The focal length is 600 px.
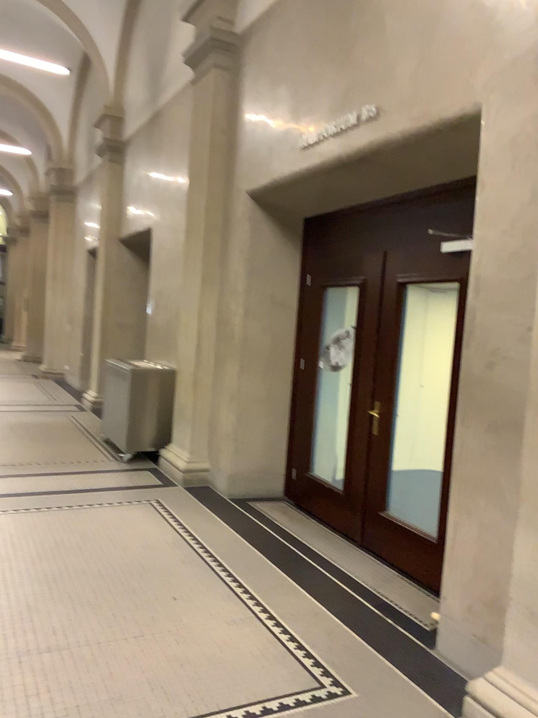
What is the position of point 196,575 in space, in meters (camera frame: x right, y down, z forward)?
(-0.44, 1.38, 3.69)

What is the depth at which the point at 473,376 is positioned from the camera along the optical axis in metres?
2.87

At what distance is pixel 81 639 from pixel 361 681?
4.39 ft

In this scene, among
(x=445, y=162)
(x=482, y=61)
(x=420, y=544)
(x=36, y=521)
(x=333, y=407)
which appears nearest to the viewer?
(x=482, y=61)

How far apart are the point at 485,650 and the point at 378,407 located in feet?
6.12

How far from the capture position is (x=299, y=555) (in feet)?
13.5

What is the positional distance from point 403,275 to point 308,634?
94.1 inches

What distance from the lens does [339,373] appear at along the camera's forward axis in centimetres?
489

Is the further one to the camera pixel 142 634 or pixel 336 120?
pixel 336 120

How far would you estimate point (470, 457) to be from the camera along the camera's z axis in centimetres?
284

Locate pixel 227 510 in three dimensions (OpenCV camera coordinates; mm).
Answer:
(-341, 1324, 4973)

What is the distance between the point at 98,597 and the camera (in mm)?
3301

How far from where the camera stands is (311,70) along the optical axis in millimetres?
4395

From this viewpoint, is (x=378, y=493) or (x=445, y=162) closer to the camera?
(x=445, y=162)

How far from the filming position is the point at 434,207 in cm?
394

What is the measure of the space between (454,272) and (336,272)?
1.35 m

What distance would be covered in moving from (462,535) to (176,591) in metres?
1.65

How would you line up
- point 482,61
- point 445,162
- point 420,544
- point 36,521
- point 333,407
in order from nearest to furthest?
point 482,61 < point 445,162 < point 420,544 < point 36,521 < point 333,407

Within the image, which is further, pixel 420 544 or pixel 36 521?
pixel 36 521

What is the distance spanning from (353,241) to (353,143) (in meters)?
1.03

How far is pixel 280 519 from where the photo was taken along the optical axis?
15.9ft

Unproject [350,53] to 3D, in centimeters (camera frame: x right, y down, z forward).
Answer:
(54, -196, 394)

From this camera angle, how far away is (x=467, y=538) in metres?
2.83
